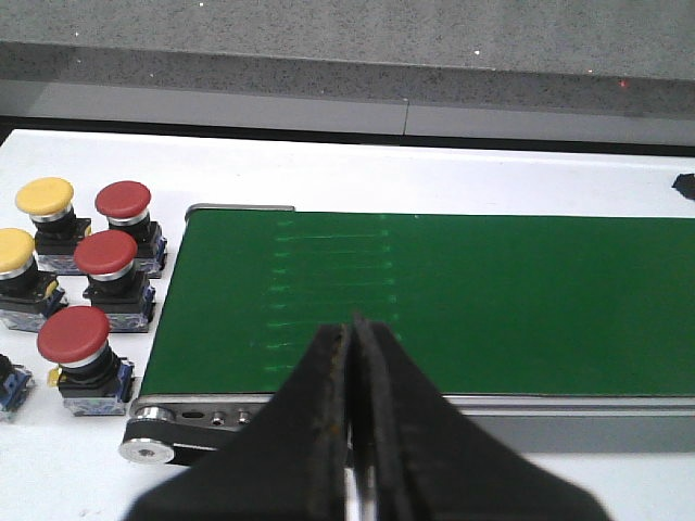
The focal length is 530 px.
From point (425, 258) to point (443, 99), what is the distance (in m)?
0.23

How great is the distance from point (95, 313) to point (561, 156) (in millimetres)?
482

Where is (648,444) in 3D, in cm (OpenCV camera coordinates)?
(19.2, 13.3, 34.4)

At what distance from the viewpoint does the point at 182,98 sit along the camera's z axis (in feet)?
1.79

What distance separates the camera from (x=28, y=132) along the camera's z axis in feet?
1.83

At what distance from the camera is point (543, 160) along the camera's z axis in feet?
1.88

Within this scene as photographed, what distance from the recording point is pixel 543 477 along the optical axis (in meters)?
0.06

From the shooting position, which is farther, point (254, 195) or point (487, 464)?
point (254, 195)

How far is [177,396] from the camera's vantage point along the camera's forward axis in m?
0.29

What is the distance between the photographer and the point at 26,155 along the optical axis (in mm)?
529

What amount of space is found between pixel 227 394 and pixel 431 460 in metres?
0.24

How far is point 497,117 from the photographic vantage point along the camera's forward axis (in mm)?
562

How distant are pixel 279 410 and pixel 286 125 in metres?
0.52

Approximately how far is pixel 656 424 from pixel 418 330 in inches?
6.86

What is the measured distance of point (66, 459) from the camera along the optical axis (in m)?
0.33

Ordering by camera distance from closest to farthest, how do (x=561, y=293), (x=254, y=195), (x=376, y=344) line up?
(x=376, y=344), (x=561, y=293), (x=254, y=195)

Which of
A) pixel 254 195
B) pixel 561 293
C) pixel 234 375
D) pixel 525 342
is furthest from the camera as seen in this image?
pixel 254 195

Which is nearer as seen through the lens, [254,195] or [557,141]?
[254,195]

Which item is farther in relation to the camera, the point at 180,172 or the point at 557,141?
the point at 557,141

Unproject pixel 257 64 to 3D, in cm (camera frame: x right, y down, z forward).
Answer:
(-8.7, -16.4, 51.1)

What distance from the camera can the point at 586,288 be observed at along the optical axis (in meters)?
0.36

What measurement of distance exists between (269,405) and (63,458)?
1.035 ft

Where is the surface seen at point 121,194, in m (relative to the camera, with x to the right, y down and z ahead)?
(-0.165, -0.030, 0.388)
